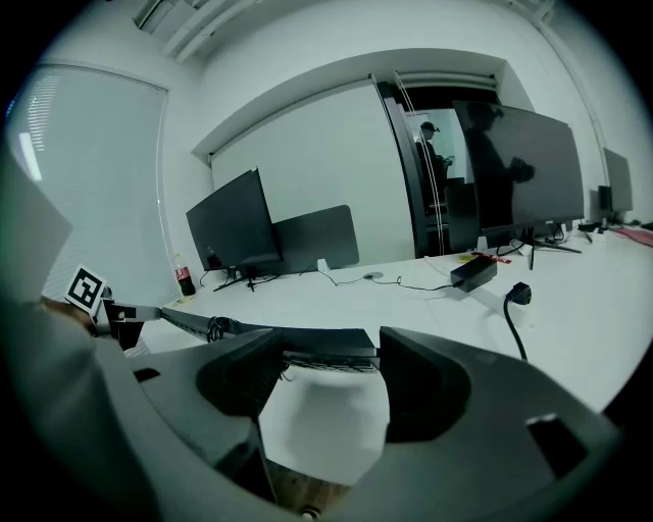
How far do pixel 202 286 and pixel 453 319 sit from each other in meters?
1.243

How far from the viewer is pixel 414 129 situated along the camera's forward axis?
0.655 metres

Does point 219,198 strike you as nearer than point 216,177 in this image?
Yes

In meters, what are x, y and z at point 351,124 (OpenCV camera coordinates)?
(0.117, -0.677, 0.648)

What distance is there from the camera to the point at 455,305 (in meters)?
0.247

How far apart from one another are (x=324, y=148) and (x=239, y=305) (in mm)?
825

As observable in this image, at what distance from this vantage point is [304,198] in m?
0.809

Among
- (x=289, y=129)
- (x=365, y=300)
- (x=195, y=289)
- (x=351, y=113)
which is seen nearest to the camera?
(x=365, y=300)

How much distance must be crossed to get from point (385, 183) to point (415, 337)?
0.772 m

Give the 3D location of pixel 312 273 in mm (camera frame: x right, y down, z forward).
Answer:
(-70, 74, 673)

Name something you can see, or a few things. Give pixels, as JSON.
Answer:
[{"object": "keyboard", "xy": [327, 342]}]

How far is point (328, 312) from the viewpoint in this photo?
1.139ft

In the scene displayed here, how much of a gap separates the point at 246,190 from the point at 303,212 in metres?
0.355

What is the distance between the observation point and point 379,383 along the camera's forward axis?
0.157 m

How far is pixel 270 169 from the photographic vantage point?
82.5cm

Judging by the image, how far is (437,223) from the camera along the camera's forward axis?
0.726m

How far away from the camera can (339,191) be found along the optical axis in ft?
2.459

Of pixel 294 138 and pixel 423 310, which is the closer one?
pixel 423 310
